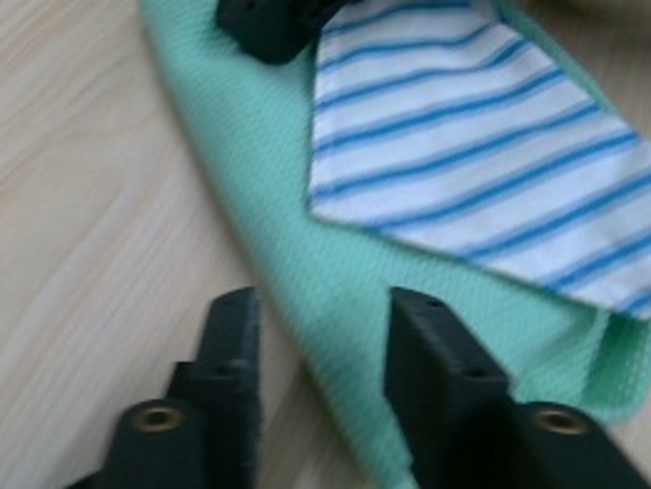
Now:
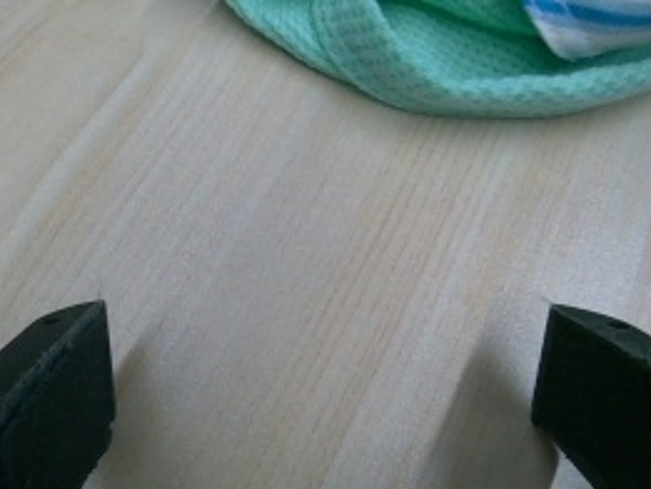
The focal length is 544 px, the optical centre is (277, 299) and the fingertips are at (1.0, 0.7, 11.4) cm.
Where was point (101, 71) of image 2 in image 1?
[84, 202]
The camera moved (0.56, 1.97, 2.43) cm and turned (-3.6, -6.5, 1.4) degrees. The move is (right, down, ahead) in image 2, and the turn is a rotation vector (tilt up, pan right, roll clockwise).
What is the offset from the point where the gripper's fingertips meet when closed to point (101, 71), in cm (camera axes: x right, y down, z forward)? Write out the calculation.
In image 1: (84, 202)
Lens distortion: small
Without the rotation = (84, 202) rotated by (3.6, 6.5, -1.4) degrees = (146, 174)
Shift in y = 174 − 71 = 103 px
Pixels from centre = 174 − 299 = -125 px
Depth = (focal length × move down − pixels from centre × move ahead) ÷ shift = (544 × 1.97 − (-125) × 2.43) ÷ 103 = (1071.68 − (-303.75)) ÷ 103 = 1375.43 ÷ 103 = 13.4 cm
Right of the camera = (x − centre x) × depth ÷ focal length = (101 − 277) × 13.4 ÷ 544 = -4.3 cm
Down from the camera = (y − centre y) × depth ÷ focal length = (71 − 299) × 13.4 ÷ 544 = -5.6 cm
Offset = (right, down, depth) − fingertips = (-4.3, -5.6, 13.4) − (1.0, 0.7, 11.4) = (-5.3, -6.3, 2.0) cm
Between the fingers? no
